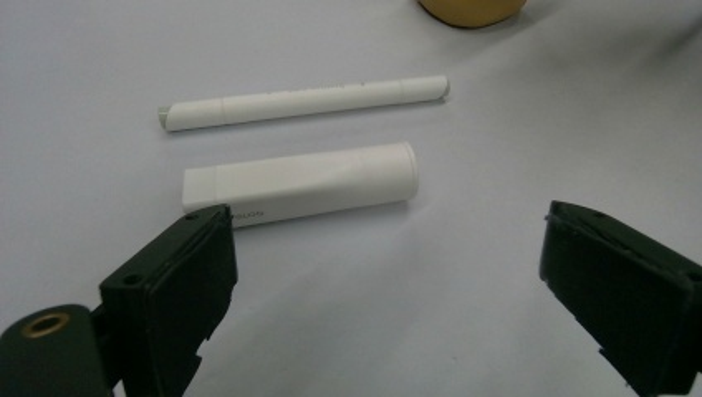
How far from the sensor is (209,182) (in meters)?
0.130

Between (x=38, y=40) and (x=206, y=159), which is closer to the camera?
(x=206, y=159)

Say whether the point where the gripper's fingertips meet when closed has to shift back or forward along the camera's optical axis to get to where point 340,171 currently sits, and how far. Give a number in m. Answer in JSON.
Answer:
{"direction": "forward", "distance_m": 0.022}

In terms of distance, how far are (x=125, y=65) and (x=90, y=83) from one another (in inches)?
0.81

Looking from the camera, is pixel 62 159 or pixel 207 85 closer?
pixel 62 159

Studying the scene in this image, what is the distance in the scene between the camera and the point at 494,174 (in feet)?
0.552

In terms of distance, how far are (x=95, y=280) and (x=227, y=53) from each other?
0.142m

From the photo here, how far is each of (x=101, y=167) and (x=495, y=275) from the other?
6.73 inches

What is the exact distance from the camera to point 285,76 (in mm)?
200

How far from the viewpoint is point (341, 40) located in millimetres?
225

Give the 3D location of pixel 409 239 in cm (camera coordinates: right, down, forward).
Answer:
(2.4, 1.7, 14.5)

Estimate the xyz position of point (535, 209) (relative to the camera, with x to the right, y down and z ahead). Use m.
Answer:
(0.082, 0.005, 0.158)

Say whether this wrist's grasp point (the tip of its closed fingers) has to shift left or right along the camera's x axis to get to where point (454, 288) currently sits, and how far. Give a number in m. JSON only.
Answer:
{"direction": "right", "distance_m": 0.028}

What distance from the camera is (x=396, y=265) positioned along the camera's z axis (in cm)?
13.8

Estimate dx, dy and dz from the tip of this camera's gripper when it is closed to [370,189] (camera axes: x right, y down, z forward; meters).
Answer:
(-0.003, -0.010, 0.025)

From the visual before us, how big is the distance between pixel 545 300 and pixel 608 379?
1.17 inches

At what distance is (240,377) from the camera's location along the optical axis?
0.111 meters

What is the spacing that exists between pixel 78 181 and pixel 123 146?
24 millimetres

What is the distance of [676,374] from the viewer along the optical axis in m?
0.059

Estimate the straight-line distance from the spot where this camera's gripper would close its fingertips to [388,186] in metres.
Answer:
0.028

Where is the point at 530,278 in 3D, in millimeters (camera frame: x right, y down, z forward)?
(70, 31, 138)

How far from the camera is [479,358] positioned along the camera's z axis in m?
0.120

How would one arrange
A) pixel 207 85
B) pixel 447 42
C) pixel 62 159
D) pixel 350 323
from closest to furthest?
1. pixel 350 323
2. pixel 62 159
3. pixel 207 85
4. pixel 447 42

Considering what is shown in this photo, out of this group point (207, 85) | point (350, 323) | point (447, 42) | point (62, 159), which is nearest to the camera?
point (350, 323)

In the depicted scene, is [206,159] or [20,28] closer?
[206,159]

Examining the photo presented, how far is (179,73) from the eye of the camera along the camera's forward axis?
7.71 inches

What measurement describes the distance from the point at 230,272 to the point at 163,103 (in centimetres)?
12.9
